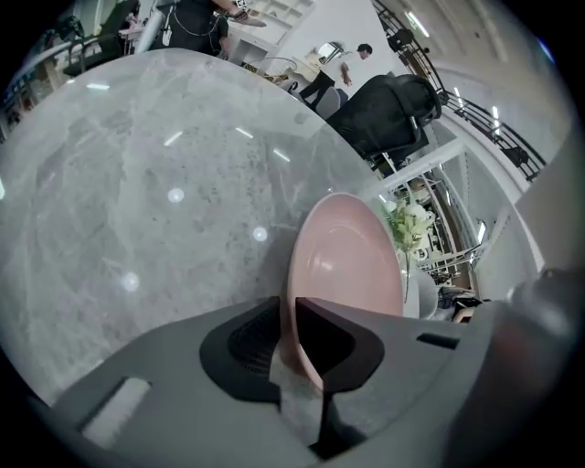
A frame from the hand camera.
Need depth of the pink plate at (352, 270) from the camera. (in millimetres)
It's about 179 millimetres away.
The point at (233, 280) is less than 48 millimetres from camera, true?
no
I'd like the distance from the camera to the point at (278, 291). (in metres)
Roughly 0.113 metres from the viewpoint.
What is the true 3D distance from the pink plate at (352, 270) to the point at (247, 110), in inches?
11.4 inches or so.
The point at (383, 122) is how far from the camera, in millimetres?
About 456 millimetres from the camera.
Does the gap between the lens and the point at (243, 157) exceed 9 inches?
no
